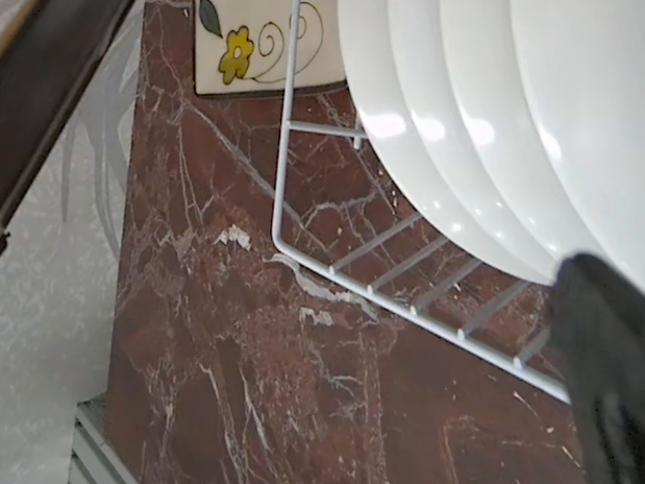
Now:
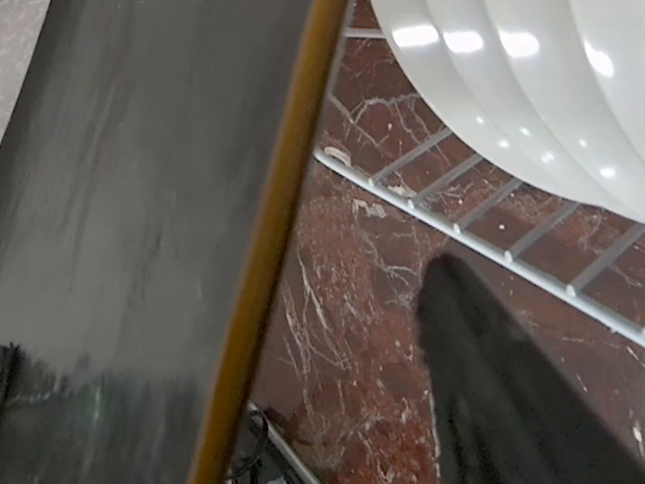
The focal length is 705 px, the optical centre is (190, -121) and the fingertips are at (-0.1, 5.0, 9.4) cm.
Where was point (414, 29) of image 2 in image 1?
[388, 118]
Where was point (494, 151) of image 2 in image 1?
[453, 232]
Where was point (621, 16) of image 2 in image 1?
[565, 104]
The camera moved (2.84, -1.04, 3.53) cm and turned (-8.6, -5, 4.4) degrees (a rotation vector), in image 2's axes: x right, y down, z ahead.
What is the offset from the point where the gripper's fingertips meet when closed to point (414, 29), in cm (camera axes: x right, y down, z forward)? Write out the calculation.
Match in image 1: (388, 118)
Lens distortion: small
With the camera's turn undone = (388, 118) rotated by (8.6, 5, -4.4) degrees = (461, -8)
Shift in x = 461 - 414 = 47 px
Pixels from centre = 461 - 190 = 271 px
Depth = (focal length * move right - pixels from centre * move ahead) / shift = (705 * 2.84 - 271 * 3.53) / 47 = (2002.2 - 956.63) / 47 = 1045.57 / 47 = 22.2 cm
Right of the camera: about 7.0 cm
Down from the camera: about 4.4 cm
From the fingertips = (right, down, depth) - fingertips = (7.0, 4.4, 22.2) - (-0.1, 5.0, 9.4) = (7.1, -0.6, 12.8) cm
If I closed now, would that point be between the fingertips? no
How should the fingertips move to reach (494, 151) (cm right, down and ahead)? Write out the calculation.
Match in image 1: (453, 232)
Lens distortion: small, but non-square pixels can throw off triangulation
Depth: about 22.9 cm
Right of the camera: about 9.9 cm
Down from the camera: about 8.3 cm
From the fingertips = (right, down, depth) - fingertips = (9.9, 8.3, 22.9) - (-0.1, 5.0, 9.4) = (10.0, 3.3, 13.5) cm
If I closed now, would that point be between the fingertips? no
